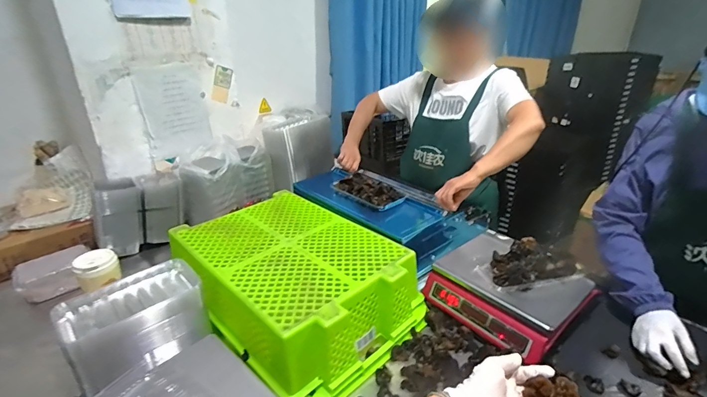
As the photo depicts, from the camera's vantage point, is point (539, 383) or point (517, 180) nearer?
point (539, 383)

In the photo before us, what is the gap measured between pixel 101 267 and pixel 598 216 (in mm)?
1185

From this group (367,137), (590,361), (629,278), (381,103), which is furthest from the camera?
(367,137)

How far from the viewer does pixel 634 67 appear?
2.267 m

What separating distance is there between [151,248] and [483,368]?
1.049 meters

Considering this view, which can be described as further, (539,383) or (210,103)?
(210,103)

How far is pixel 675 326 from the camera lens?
28.41 inches

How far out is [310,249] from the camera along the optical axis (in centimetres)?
85.2

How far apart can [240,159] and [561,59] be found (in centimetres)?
233.5

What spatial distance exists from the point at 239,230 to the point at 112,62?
2.113 ft

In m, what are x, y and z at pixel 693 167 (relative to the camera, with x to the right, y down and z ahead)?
(0.714, -0.065, 0.772)

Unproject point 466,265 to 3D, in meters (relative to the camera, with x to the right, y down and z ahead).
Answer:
(0.274, 0.163, 0.889)

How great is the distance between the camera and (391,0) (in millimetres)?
2126

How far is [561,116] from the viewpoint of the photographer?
2.452m

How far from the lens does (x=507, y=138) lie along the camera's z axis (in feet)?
3.302

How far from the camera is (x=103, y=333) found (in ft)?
2.090

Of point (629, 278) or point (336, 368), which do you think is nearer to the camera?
point (336, 368)

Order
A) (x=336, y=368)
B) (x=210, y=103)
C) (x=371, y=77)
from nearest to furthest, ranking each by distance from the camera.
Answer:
1. (x=336, y=368)
2. (x=210, y=103)
3. (x=371, y=77)

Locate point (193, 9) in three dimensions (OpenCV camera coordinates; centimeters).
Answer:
(-52.8, -62.7, 121.5)

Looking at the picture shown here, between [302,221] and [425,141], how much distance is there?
601 millimetres

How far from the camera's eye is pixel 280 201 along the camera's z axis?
3.506 feet

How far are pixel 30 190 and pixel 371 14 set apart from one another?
176.7 centimetres

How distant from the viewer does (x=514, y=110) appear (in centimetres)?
109.5
